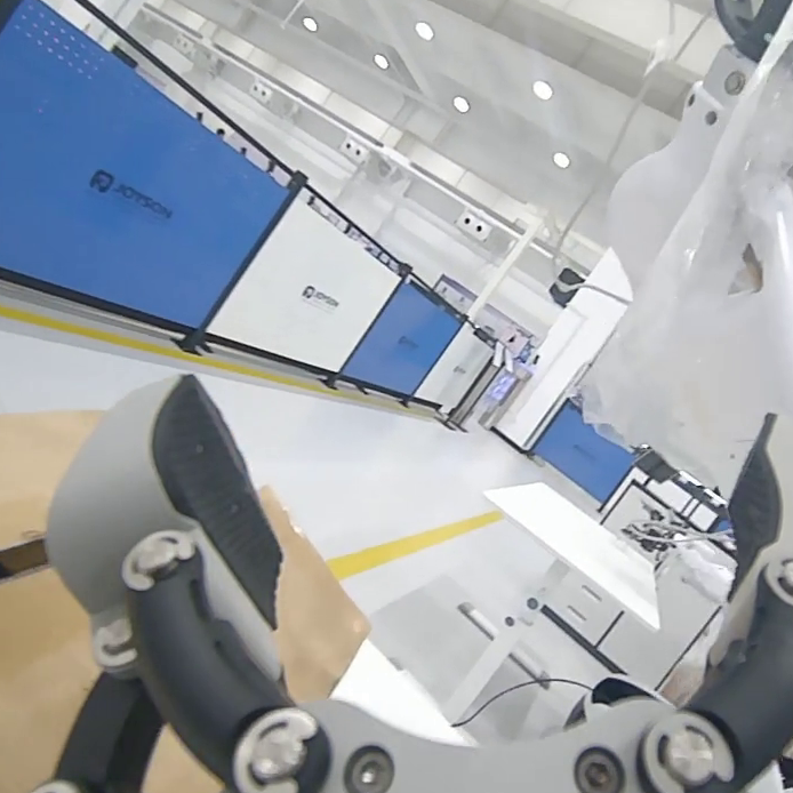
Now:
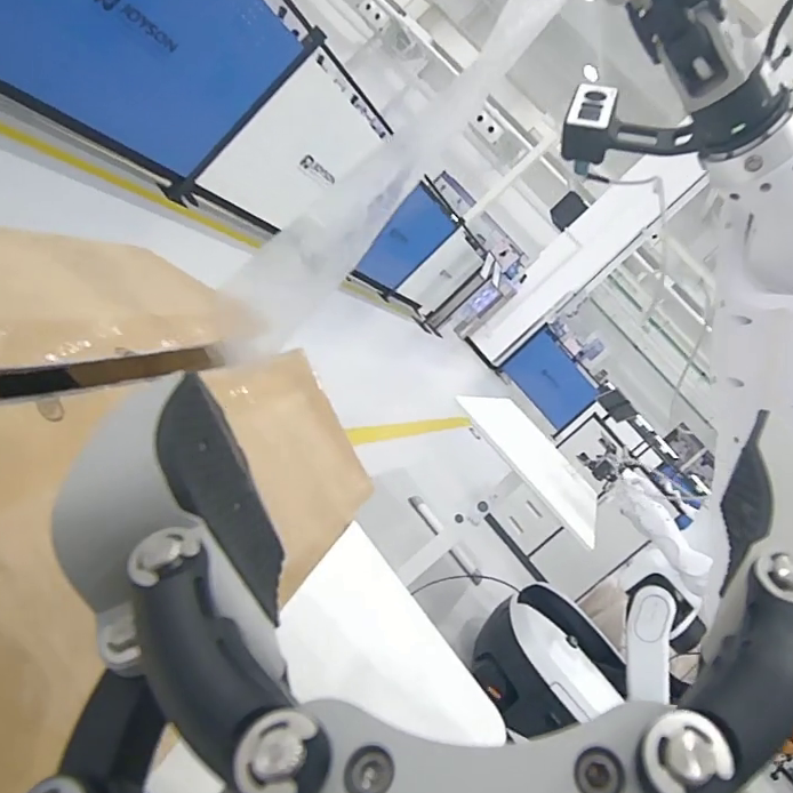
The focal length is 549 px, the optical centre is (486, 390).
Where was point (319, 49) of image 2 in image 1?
[305, 190]
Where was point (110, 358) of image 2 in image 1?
[10, 544]
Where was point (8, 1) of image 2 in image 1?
[14, 201]
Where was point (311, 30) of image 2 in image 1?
[293, 175]
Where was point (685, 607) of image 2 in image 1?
hidden
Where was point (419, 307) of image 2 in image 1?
[440, 407]
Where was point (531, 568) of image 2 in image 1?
[603, 659]
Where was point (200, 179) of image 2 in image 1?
[211, 328]
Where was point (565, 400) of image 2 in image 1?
[603, 471]
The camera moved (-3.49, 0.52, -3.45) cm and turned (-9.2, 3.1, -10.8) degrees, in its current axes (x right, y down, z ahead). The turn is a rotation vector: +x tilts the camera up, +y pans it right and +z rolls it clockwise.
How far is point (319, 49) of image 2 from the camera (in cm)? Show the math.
Same point in image 1: (305, 190)
Lens distortion: too large to triangulate
Depth by eye ≈ 272.4 cm
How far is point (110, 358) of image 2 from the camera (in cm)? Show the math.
Same point in image 1: (10, 544)
Lens distortion: too large to triangulate
Depth by eye ≈ 22.2 cm
